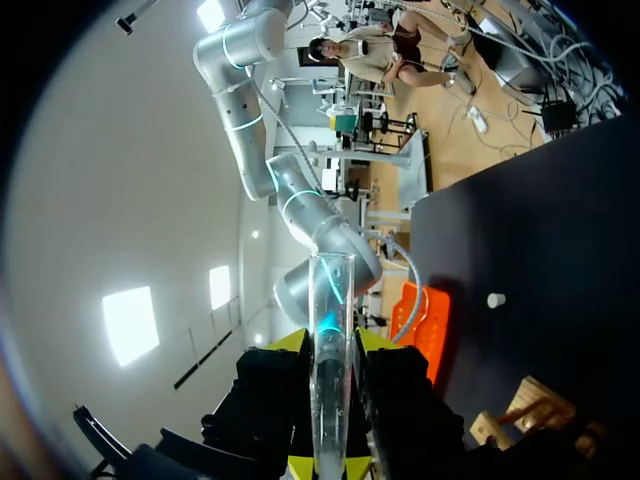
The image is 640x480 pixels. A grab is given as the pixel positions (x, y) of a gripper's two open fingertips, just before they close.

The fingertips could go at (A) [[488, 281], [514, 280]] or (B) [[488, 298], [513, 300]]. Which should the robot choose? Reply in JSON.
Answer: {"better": "B", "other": "misses"}

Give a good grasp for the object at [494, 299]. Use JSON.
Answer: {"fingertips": [[499, 286], [500, 313]]}

